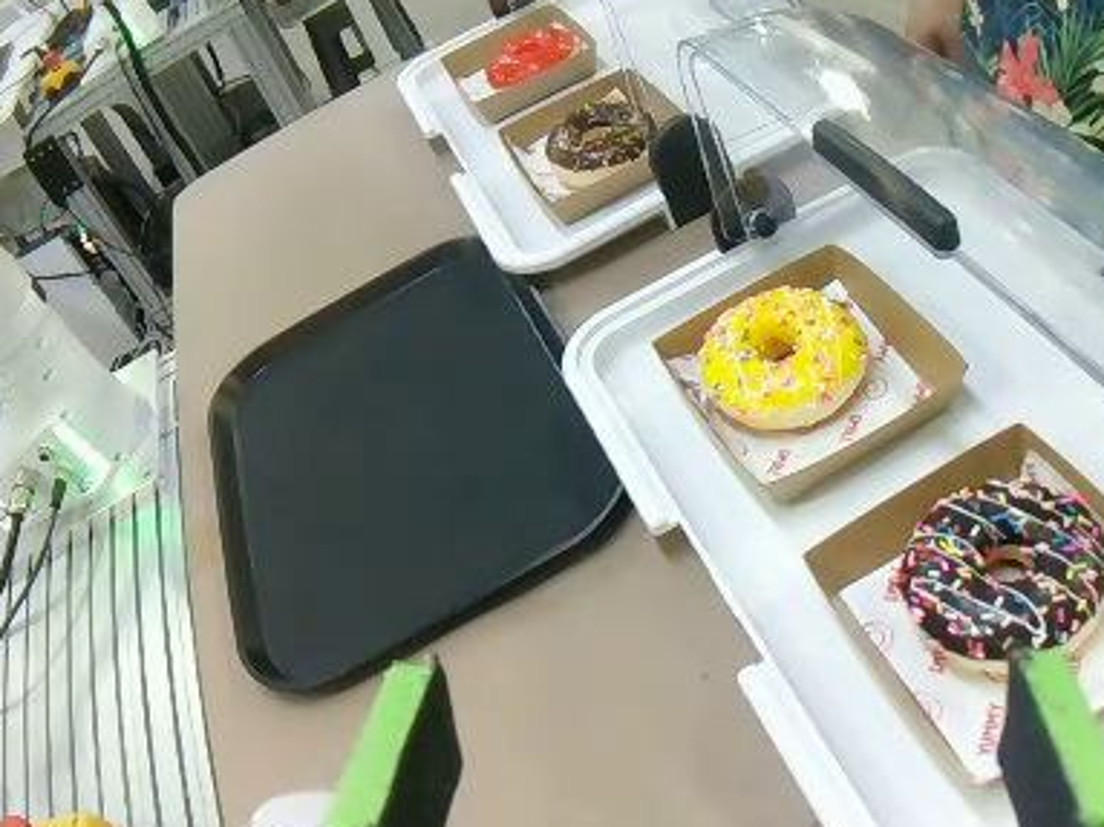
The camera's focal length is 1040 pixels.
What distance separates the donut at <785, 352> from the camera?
0.586 m
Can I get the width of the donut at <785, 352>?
0.092 m
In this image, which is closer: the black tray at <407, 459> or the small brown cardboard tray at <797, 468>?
the small brown cardboard tray
